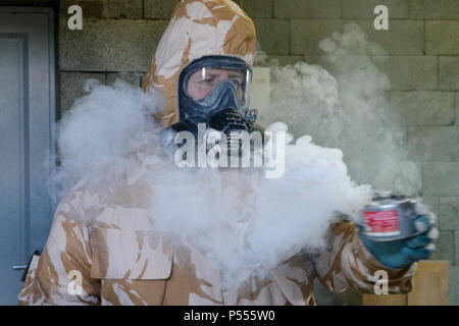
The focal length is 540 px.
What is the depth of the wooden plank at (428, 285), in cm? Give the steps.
Edge pixels: (428, 260), (428, 305)
Actual size ≈ 25.9 cm
Size in the image = 305 − 260 = 45 px
Distance from the camera = focal length × actual size ÷ size in the image = 540 × 25.9 ÷ 45 = 310.8 cm
